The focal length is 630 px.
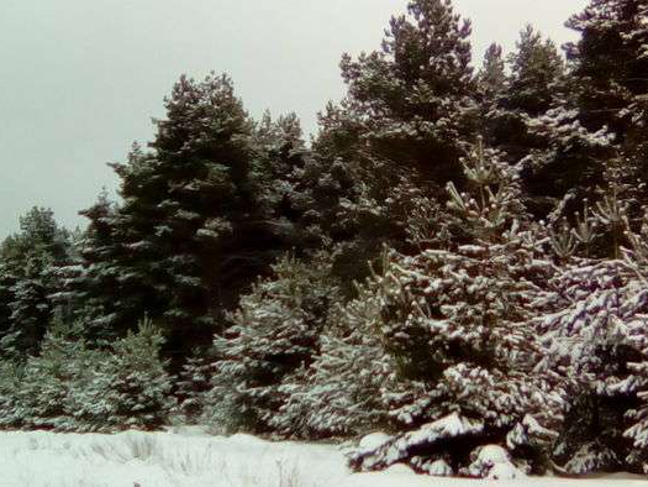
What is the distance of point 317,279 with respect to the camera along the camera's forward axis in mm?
16861

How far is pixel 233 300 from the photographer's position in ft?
86.3

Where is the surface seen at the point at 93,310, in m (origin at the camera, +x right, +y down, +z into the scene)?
(-11.43, 3.33, 30.58)

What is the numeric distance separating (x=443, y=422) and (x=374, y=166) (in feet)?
38.7

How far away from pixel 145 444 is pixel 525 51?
24.8m

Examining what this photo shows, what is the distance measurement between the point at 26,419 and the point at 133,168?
11871mm

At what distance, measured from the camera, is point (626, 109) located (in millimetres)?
15622

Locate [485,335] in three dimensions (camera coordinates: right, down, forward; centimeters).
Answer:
(227, 129, 899)

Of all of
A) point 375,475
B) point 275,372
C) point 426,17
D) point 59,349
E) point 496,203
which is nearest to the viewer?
point 375,475

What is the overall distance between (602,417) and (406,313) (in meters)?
3.76

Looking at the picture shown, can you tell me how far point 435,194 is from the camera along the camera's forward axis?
18.4m

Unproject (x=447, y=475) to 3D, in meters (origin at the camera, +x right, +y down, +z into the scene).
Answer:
(1.61, 3.03, 8.34)

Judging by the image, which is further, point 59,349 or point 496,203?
point 59,349

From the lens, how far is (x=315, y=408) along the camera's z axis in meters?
13.1

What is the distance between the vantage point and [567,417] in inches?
409

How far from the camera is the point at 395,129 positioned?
18.1 m

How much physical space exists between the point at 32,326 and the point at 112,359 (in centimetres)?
2003

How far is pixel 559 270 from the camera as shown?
10.8 metres

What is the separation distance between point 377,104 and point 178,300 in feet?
38.5

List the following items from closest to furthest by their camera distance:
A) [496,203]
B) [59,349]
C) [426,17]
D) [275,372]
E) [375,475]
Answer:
[375,475] < [496,203] < [275,372] < [426,17] < [59,349]

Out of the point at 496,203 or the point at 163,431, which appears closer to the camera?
the point at 496,203

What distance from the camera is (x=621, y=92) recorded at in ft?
54.1

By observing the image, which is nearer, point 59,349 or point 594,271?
point 594,271
